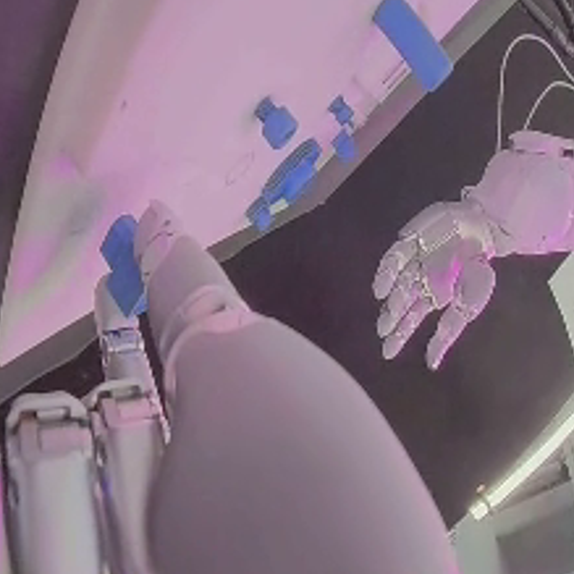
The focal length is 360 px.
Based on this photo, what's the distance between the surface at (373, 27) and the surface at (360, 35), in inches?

0.4 in

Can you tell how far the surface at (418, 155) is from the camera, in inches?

33.6 in

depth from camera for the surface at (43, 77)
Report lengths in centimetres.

6.8 cm

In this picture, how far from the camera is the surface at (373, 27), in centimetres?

15.9 cm

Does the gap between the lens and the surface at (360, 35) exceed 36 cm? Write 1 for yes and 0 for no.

0

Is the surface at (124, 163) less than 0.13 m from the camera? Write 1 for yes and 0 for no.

1

